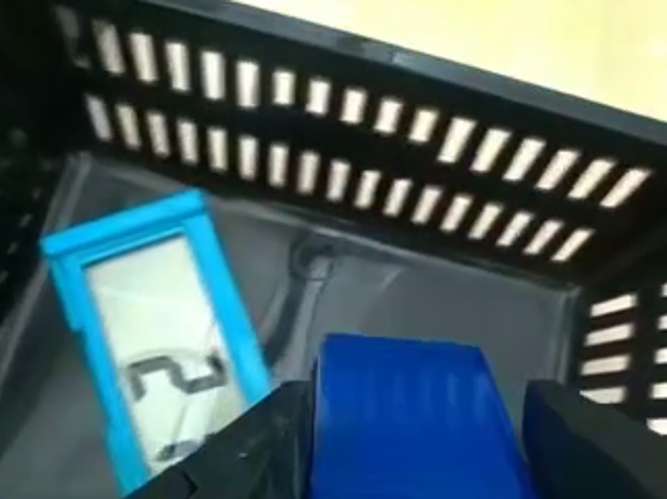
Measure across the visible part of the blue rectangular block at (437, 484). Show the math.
True size ≈ 3.1 cm
Opposite edges: (309, 474), (533, 492)
Size in the image = sqrt((533 - 309)^2 + (492 - 474)^2) = 225 px
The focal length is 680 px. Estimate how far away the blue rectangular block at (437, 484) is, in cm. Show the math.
Distance = focal length * true size / size in the image = 680 * 3.1 / 225 = 9.4 cm
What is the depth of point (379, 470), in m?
0.093
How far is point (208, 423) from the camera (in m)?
0.135
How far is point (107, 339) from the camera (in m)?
0.137
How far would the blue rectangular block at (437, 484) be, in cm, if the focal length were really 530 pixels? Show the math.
Distance = focal length * true size / size in the image = 530 * 3.1 / 225 = 7.3 cm
